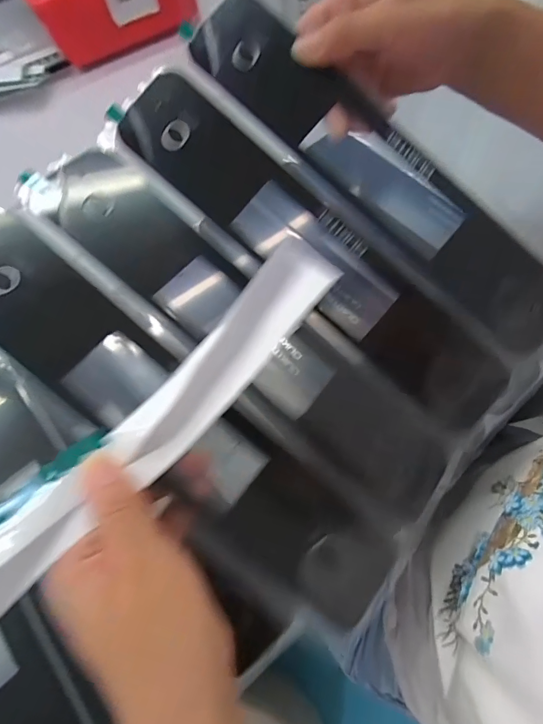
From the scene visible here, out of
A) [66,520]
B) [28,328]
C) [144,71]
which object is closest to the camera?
[66,520]

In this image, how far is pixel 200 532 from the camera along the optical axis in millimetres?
222

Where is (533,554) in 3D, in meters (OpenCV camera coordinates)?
(0.137, 0.100, 0.198)

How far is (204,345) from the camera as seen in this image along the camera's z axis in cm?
21.1

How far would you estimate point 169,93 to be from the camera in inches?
10.23

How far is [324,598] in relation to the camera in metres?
0.23

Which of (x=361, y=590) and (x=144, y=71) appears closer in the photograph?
(x=361, y=590)

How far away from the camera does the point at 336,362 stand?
25.8cm

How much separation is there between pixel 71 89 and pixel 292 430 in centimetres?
55.9

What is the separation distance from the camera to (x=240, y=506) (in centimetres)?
23.1

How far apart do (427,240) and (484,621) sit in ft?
0.75

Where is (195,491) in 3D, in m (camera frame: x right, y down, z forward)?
(-0.041, 0.073, 0.228)

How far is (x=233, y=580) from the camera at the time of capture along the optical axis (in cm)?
22.1

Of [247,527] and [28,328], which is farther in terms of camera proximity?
[28,328]

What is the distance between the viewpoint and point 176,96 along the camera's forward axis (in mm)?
261

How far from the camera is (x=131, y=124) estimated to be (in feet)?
0.86

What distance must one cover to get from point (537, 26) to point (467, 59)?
0.05 m

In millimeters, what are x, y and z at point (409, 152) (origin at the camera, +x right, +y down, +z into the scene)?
(96, -142, 258)

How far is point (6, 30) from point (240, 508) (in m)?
0.77

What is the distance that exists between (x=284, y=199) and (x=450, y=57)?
0.15 m

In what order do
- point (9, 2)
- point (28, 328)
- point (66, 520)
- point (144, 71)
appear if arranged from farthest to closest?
point (9, 2) → point (144, 71) → point (28, 328) → point (66, 520)

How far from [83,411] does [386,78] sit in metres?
0.30
